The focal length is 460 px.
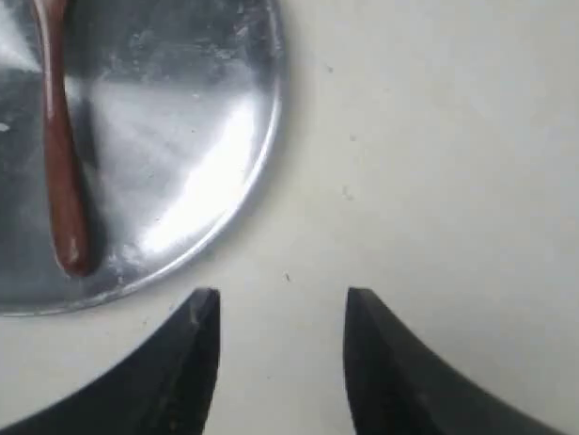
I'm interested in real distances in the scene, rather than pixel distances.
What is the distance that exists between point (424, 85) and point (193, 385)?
0.22 m

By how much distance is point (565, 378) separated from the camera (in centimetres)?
36.2

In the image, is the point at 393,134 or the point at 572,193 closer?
the point at 393,134

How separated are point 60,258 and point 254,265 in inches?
3.62

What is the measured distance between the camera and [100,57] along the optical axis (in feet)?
0.64

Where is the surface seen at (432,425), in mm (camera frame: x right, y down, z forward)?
(19, 28, 64)

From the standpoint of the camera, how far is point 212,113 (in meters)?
0.21

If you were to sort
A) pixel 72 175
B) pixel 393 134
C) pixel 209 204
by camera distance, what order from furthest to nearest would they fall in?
pixel 393 134 → pixel 209 204 → pixel 72 175

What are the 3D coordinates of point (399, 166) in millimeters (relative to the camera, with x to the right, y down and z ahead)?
(64, -30, 266)

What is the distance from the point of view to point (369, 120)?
253 millimetres

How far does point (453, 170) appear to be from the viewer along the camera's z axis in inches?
11.07

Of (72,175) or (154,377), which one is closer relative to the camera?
(154,377)

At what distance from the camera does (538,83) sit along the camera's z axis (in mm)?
290

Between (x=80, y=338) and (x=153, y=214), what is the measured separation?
69 mm

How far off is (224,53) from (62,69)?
0.07 meters

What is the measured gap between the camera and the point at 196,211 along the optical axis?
0.721 ft

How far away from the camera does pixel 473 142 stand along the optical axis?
28.2 centimetres

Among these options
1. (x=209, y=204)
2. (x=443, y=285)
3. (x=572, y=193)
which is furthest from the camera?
(x=572, y=193)

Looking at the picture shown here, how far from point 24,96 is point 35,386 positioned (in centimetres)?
13.2

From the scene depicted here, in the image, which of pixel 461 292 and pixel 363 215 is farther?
pixel 461 292

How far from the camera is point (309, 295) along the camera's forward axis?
0.26 m

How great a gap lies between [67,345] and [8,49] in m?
0.13

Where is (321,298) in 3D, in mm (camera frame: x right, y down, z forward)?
(19, 46, 267)
